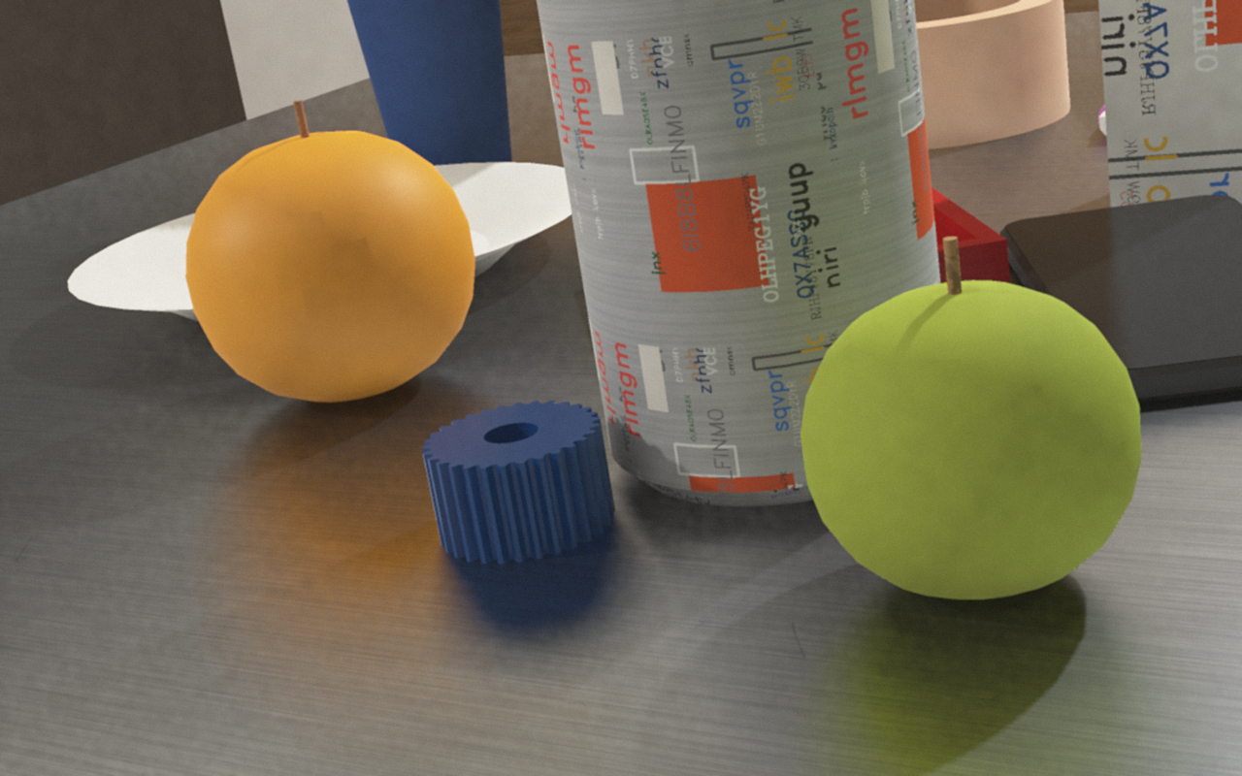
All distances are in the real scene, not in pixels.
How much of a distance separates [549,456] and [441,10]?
0.383 meters

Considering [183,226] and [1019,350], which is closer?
[1019,350]

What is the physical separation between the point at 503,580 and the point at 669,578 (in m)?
0.036

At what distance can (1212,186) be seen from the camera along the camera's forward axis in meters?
0.530

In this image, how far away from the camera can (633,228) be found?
0.354m

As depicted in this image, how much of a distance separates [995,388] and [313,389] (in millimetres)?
231

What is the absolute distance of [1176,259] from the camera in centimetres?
46.6

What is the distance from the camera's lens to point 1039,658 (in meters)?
0.292

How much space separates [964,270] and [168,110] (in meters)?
3.551

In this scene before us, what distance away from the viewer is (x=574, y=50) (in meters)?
0.349

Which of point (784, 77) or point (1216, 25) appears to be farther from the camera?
point (1216, 25)

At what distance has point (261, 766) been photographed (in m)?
0.297

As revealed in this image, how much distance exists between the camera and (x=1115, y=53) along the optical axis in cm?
52.5

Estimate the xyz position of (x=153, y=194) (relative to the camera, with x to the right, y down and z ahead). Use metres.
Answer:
(-0.232, -0.096, 0.848)

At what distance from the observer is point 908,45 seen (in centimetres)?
35.5

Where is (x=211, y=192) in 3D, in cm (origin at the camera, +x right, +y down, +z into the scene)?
(-11.2, -5.3, 46.6)

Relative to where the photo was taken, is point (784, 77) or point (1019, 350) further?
point (784, 77)
